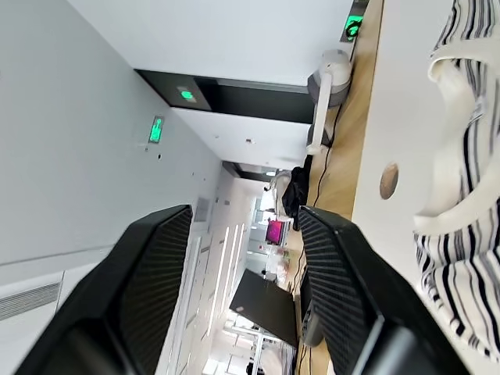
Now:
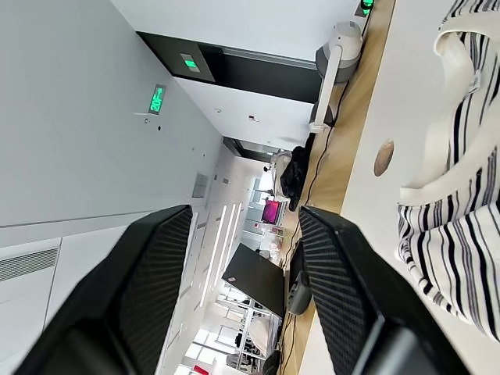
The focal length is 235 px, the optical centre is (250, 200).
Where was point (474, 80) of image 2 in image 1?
[477, 106]
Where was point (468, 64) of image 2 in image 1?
[467, 90]
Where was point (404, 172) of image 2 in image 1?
[413, 196]
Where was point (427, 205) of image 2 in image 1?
[446, 235]
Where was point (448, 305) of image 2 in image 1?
[486, 349]
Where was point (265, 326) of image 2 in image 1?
[277, 356]
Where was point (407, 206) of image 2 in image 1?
[424, 236]
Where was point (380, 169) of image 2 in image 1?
[386, 191]
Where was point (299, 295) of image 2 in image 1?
[313, 326]
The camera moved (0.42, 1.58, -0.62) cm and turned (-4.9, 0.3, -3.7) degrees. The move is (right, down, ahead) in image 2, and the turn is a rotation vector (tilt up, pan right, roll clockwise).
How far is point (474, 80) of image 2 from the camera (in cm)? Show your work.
Same point in image 1: (477, 106)
Lens distortion: small
With the camera's turn undone = (477, 106) rotated by (4.9, -0.3, 3.7) degrees = (489, 98)
Shift in y = 98 − 80 = 18 px
Pixels from centre = 98 − 200 = -102 px
Depth = (focal length × move down − pixels from centre × move ahead) ÷ shift = (235 × 1.58 − (-102) × (-0.62)) ÷ 18 = (371.3 − 63.24) ÷ 18 = 308.06 ÷ 18 = 17.1 cm
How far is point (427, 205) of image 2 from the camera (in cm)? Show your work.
Same point in image 1: (446, 235)
Lens distortion: small
With the camera's turn undone = (446, 235) rotated by (4.9, -0.3, 3.7) degrees = (440, 227)
Shift in y = 227 − 205 = 22 px
Pixels from centre = 227 − 200 = 27 px
Depth = (focal length × move down − pixels from centre × move ahead) ÷ shift = (235 × 1.58 − 27 × (-0.62)) ÷ 22 = (371.3 − (-16.74)) ÷ 22 = 388.04 ÷ 22 = 17.6 cm
